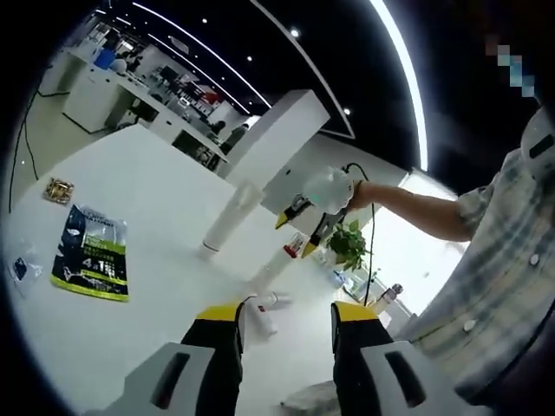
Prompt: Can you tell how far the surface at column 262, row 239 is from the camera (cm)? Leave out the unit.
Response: 73.9

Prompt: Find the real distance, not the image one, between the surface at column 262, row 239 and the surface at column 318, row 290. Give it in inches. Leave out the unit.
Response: 12.4

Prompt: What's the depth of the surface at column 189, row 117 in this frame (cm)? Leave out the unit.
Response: 266.1

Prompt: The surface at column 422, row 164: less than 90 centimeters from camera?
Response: no

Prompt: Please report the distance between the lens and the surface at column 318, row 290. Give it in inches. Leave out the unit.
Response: 27.8

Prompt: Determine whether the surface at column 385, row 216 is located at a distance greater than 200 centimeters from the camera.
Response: yes

